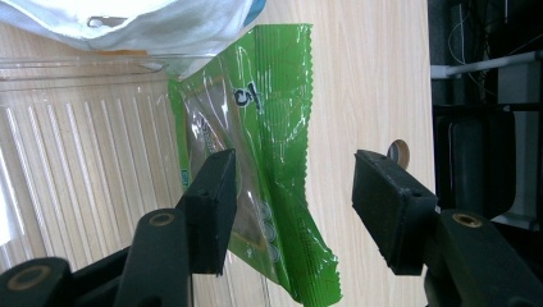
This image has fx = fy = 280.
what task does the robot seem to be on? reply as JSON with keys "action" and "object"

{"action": "reach for or handle", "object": "green packet"}

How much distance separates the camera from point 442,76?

1387 mm

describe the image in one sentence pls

Black gripper jaws are open over a light wood tabletop with a crinkled green packet, a clear ribbed plastic tray and a whitish fabric item on it.

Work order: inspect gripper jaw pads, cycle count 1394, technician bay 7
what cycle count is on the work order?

The cycle count on the work order is 1394.

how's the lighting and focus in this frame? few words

Decent light, slightly soft, dark at right

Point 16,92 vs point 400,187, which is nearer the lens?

Point 400,187

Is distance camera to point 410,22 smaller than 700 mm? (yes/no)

Yes

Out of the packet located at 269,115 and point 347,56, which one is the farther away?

Point 347,56

